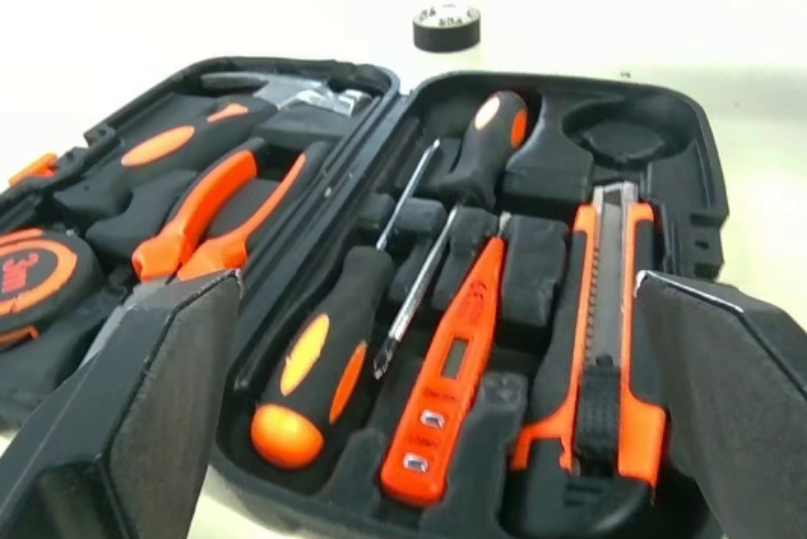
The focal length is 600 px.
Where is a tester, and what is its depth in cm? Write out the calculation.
Position in the image: (452, 365)
Endpoints: (429, 348), (484, 369)
Span in the image = sqrt((484 - 429)^2 + (369 - 348)^2) = 59 px
Actual span ≈ 1.8 cm
Depth = focal length * actual span / span in the image = 600 * 1.8 / 59 = 18.3 cm
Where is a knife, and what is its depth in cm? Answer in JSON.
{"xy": [602, 349], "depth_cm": 18.4}
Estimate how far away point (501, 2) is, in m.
0.444
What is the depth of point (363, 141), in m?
0.281
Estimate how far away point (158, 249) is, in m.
0.231
